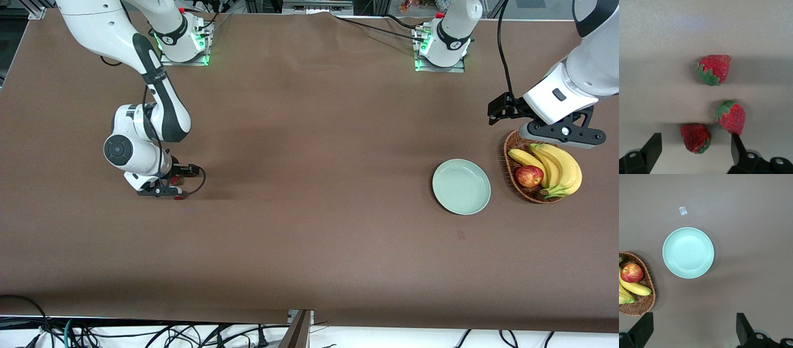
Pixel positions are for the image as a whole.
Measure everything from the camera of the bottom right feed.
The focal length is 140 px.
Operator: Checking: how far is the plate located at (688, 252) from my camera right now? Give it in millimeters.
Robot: 557 mm
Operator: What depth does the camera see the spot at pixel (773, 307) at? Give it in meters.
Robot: 0.601 m
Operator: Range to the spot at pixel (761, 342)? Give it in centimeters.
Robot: 9.7 cm
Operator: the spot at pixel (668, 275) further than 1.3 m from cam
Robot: no
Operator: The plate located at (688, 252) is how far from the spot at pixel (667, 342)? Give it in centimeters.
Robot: 44.4 cm
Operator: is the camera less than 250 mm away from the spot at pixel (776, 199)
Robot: no
